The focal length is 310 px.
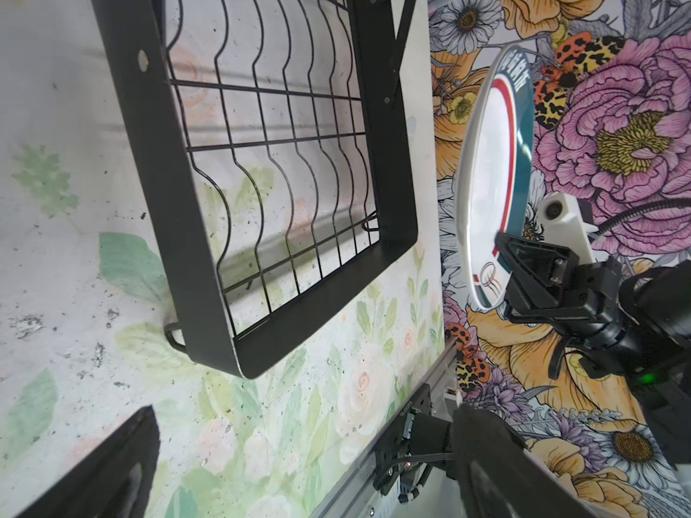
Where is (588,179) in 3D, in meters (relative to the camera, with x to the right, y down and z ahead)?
(0.439, -0.137, 0.628)

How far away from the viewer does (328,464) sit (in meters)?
0.350

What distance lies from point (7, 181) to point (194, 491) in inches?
8.37

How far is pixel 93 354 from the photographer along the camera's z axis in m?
0.159

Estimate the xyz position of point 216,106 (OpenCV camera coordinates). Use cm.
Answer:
(-9.6, -10.5, 21.6)

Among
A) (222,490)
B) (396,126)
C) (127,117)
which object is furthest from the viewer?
(396,126)

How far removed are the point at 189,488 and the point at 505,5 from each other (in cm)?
87.2

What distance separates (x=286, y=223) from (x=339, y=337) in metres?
0.152

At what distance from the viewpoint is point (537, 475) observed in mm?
75

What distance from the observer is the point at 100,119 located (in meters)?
0.159

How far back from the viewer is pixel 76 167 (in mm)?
150

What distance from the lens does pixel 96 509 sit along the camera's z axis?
0.061m

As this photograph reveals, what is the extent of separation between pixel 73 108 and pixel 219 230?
10.7 centimetres

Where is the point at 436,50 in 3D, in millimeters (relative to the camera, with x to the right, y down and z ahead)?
(201, -445, 726)

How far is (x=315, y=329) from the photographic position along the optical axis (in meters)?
0.207

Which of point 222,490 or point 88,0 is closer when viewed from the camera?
point 88,0

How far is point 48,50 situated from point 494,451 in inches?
9.59

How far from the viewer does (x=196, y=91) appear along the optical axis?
20.3 centimetres

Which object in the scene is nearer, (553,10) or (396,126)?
(396,126)

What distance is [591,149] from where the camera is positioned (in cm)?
61.9

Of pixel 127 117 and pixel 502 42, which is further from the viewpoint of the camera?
pixel 502 42

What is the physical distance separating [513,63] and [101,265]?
0.330 metres

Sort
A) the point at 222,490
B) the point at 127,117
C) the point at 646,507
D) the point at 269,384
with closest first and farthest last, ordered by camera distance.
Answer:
the point at 127,117, the point at 222,490, the point at 269,384, the point at 646,507
